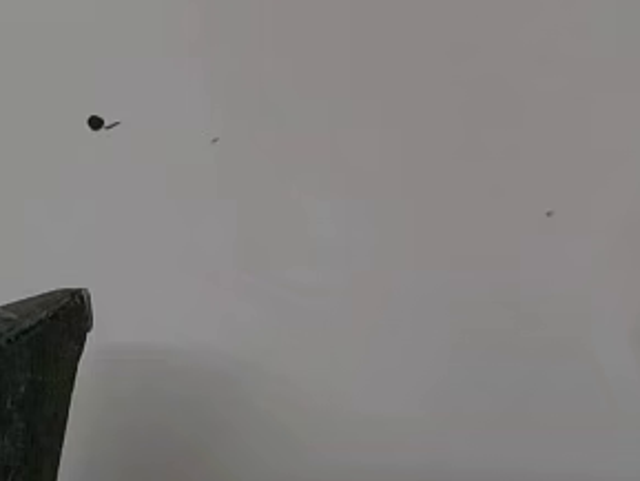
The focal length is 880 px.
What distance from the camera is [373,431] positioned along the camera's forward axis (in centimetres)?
12.1

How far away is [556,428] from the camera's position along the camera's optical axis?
121 millimetres

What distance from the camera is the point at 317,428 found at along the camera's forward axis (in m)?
0.120

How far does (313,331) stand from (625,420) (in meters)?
0.045

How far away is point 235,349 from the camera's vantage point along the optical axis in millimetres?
127

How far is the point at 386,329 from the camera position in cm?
13.1

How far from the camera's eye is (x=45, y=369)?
88 mm

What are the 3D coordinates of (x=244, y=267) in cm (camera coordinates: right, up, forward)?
(-1.2, -0.4, 13.7)

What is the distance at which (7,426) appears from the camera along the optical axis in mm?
78

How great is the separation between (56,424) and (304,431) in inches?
1.52

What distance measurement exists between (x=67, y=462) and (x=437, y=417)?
50 mm

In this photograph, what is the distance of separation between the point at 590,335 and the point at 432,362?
24 millimetres

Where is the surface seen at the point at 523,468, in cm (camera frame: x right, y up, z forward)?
(2.7, -3.0, 11.7)

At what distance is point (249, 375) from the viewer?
0.124 meters

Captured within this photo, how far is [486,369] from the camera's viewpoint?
12.7 cm

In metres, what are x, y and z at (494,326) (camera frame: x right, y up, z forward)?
(0.026, -0.013, 0.131)

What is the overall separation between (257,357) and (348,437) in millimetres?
17
